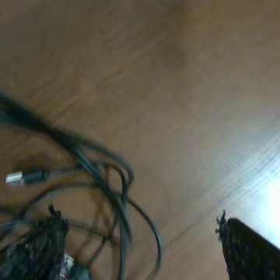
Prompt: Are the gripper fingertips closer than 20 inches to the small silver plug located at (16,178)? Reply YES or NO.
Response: YES

